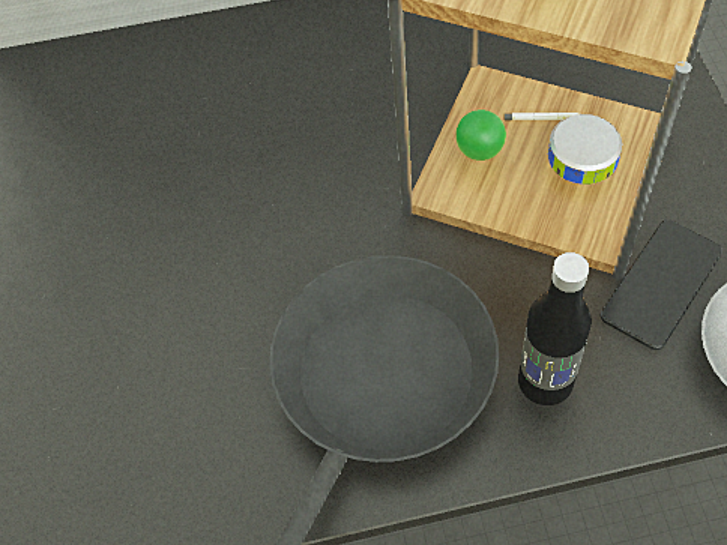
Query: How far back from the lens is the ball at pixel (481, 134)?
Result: 107.8 centimetres
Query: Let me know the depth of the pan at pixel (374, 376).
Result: 100.2 centimetres
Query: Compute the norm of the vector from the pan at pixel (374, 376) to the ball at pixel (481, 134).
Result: 30.9 centimetres
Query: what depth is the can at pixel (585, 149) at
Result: 108.0 centimetres
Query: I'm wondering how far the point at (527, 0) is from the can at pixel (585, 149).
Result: 30.4 centimetres
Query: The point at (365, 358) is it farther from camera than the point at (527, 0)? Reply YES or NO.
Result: YES
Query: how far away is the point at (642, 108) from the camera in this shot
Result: 115.0 centimetres
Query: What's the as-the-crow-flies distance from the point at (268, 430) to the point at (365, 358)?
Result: 13.0 centimetres
